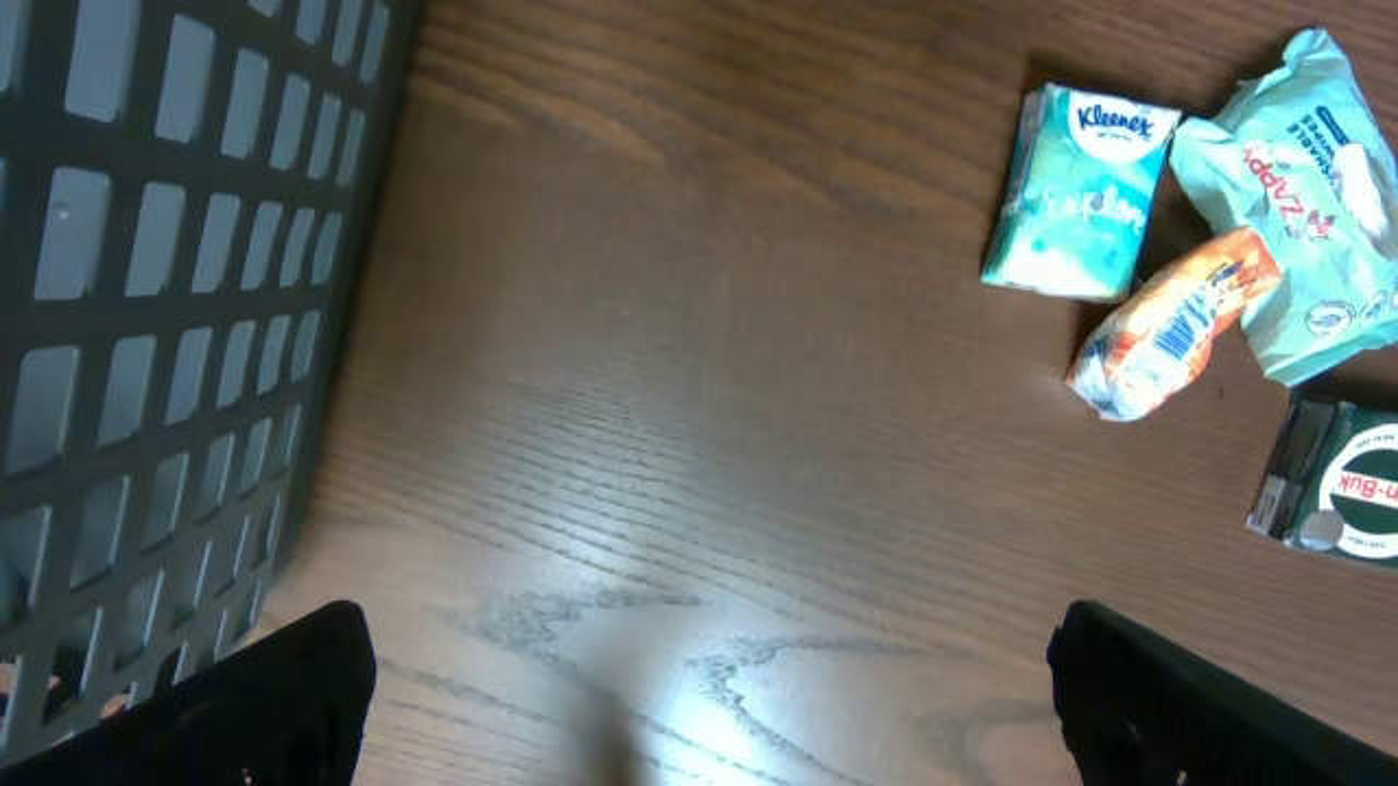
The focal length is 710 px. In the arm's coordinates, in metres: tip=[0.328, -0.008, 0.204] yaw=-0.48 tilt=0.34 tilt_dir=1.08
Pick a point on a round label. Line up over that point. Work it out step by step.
Round label: at (1337, 479)
Going straight down, the gripper lands at: (700, 416)
Gap right in the picture ≈ 0.255 m
Gap up in the picture ≈ -0.020 m
Picture right, in the arm's axes = (cos(yaw), sin(yaw)) = (cos(-0.48), sin(-0.48)) = (0.887, -0.462)
Picture up, in the arm's axes = (-sin(yaw), cos(yaw)) = (0.462, 0.887)
Move = gap right × picture right + gap up × picture up = 0.255 × (0.887, -0.462) + (-0.020) × (0.462, 0.887) = (0.217, -0.136) m
New position = tip + move = (0.328, -0.008) + (0.217, -0.136) = (0.545, -0.144) m
Length of the move = √(0.217² + (-0.136)²) = 0.256 m
Lined up before the move (within 0.02 m)? 0.256 ≥ 0.02, so no
